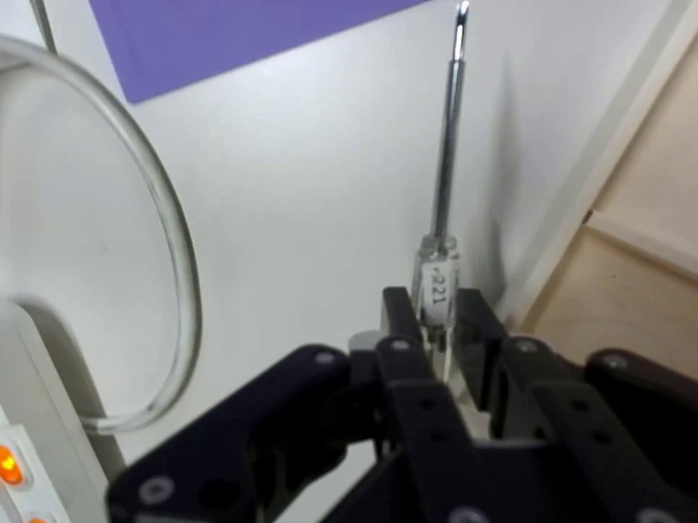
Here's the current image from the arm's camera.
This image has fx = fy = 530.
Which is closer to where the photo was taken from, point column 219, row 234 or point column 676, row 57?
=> point column 676, row 57
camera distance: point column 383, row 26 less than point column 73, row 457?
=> yes
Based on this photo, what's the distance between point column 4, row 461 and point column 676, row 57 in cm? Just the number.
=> 34.5
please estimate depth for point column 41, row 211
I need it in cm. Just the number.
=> 26.4
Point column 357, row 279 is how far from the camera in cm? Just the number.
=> 24.9
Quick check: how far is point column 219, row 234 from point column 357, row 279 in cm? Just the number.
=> 6.9
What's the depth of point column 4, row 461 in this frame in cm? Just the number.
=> 25.7
